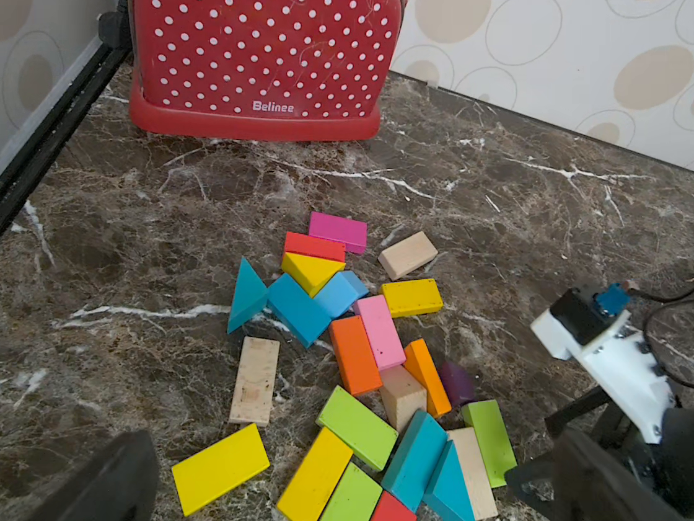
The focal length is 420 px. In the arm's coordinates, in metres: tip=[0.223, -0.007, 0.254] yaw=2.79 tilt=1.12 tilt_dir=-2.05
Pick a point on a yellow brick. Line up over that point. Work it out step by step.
Yellow brick: pixel (219, 468)
Where the gripper would land: (254, 516)
Error right in the image ≈ -0.029 m
Error up in the image ≈ 0.026 m
Image right, in the arm's axes = (cos(yaw), sin(yaw)) = (cos(2.79), sin(2.79)) = (-0.939, 0.344)
Image up, in the arm's axes = (-sin(yaw), cos(yaw)) = (-0.344, -0.939)
Move = error right × image right + error up × image up = -0.029 × (-0.939, 0.344) + 0.026 × (-0.344, -0.939) = (0.018, -0.034) m
Target = tip + move = (0.223, -0.007) + (0.018, -0.034) = (0.241, -0.041) m
Distance to move = √(0.018² + (-0.034)²) = 0.038 m
Already lined up (within 0.02 m)? 0.038 ≥ 0.02, so no
